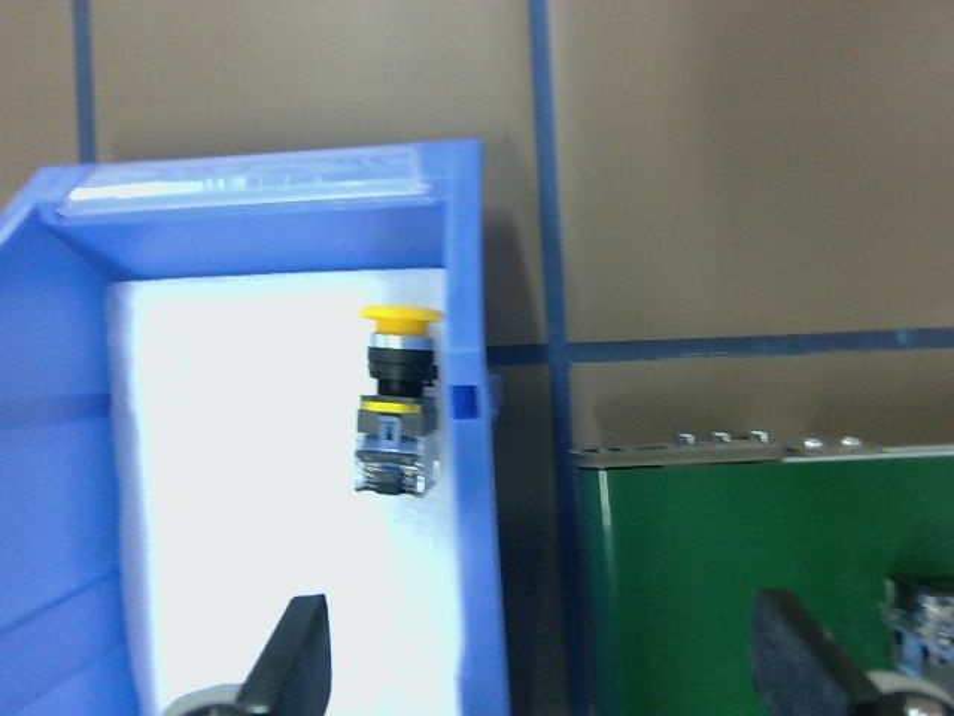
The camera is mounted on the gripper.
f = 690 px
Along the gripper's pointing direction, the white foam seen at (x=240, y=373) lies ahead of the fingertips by 16.7 centimetres.
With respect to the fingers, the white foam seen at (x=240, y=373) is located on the left.
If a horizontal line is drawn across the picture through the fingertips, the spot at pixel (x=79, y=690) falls below it.
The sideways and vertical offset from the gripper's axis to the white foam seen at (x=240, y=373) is 12.6 centimetres to the left and 3.3 centimetres up.
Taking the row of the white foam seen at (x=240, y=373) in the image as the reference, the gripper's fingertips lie below it.
